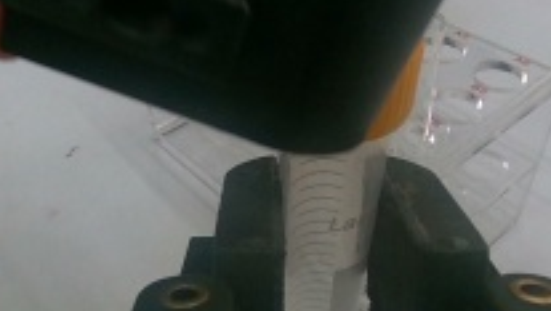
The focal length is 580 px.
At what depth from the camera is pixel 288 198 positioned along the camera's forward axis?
83mm

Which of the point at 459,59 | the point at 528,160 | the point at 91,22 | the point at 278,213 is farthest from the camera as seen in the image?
the point at 528,160

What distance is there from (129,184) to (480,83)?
0.517 feet

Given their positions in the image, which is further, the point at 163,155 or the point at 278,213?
the point at 163,155

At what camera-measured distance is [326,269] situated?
0.089 m

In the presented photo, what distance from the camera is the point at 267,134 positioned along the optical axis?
0.061 metres

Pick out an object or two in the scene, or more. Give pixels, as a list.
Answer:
- clear graduated tube (326, 293)

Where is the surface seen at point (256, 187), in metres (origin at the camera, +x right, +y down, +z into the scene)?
(-0.003, 0.005, 0.091)

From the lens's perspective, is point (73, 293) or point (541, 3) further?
point (541, 3)

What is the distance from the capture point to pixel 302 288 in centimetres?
9.2

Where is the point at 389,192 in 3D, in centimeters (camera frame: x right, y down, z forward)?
(1.7, 0.6, 8.8)

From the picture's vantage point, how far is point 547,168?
0.260m

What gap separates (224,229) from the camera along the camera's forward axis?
0.079 m

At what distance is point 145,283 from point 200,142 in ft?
0.278

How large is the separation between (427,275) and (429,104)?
0.394 feet

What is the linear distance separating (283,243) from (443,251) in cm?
2.0

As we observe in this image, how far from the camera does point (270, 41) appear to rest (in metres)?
0.056

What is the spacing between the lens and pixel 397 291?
0.262 feet
